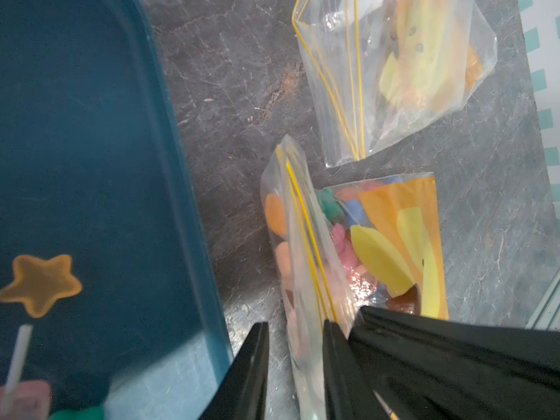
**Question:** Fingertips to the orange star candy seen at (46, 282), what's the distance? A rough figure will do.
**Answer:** 95 millimeters.

